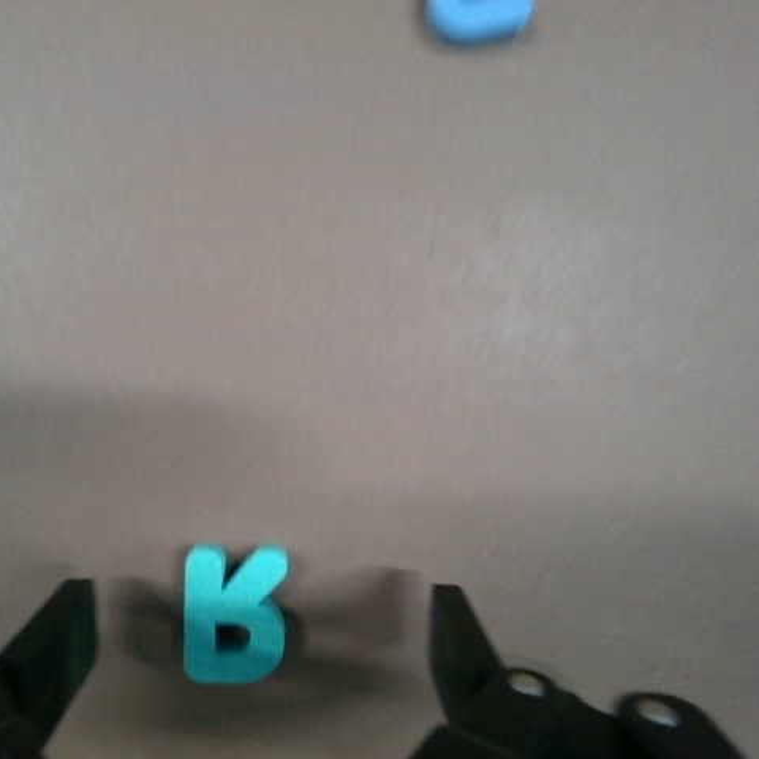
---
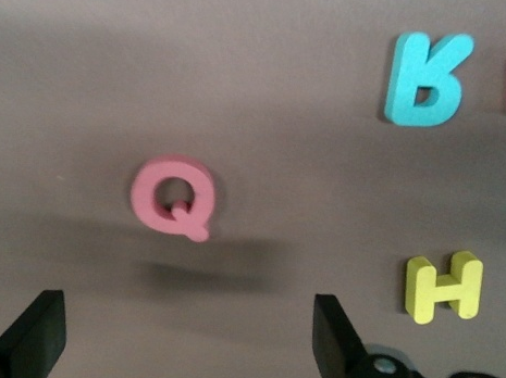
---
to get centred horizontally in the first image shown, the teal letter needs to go right.
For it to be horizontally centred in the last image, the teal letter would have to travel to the left.
